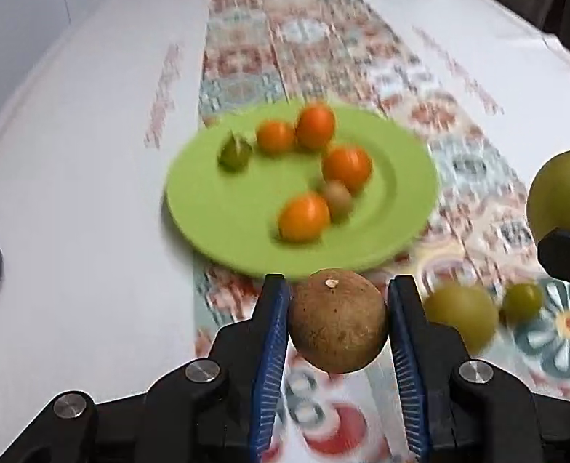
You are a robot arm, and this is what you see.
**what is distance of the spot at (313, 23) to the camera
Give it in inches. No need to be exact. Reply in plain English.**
26 inches, roughly.

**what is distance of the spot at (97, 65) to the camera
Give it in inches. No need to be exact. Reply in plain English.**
23 inches, roughly.

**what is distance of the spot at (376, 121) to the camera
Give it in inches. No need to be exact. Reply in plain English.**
16 inches, roughly.

